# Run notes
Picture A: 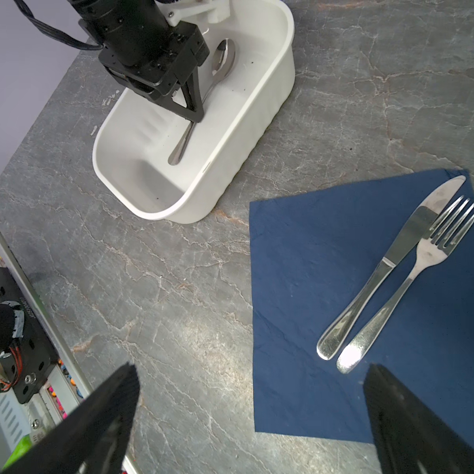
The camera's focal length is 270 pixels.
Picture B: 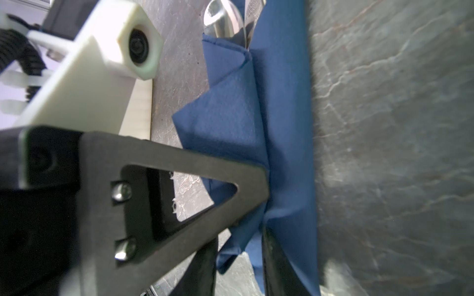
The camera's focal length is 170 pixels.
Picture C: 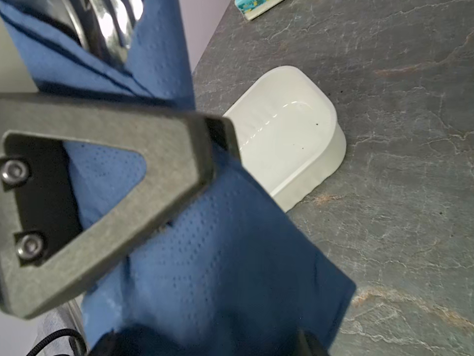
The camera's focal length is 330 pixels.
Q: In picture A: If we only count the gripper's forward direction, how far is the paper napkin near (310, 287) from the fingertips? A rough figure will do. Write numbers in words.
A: fourteen centimetres
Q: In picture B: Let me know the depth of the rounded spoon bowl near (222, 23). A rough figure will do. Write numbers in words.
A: twelve centimetres
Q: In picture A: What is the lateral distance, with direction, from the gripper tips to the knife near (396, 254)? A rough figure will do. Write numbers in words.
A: thirteen centimetres to the right
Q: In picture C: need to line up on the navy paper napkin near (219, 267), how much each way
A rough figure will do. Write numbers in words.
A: zero centimetres to the right / three centimetres up
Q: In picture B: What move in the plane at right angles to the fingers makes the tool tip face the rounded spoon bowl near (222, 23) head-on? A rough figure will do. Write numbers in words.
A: one centimetre to the left / eleven centimetres up
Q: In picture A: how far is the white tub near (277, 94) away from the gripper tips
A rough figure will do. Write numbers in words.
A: twenty-six centimetres
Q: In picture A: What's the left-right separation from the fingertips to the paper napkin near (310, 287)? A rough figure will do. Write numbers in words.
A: six centimetres to the right
